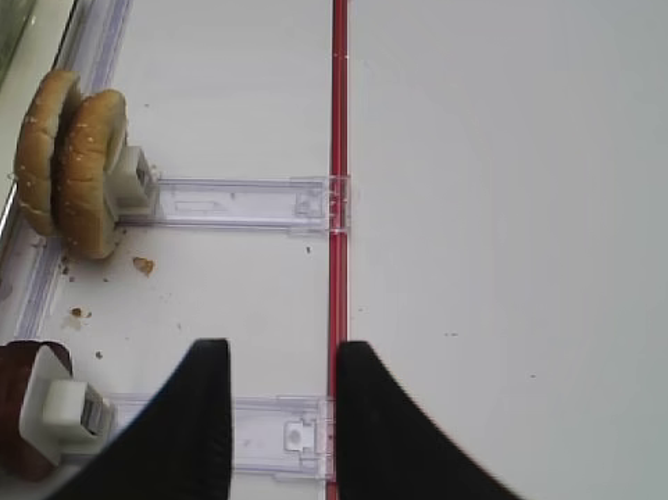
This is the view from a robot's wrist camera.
### am I lined up on the red strip at 338,129 to within 3 centimeters
Yes or no?
No.

### How much approach distance remains between the fingertips and the red strip at 338,129? In centimetres, please.
32.5

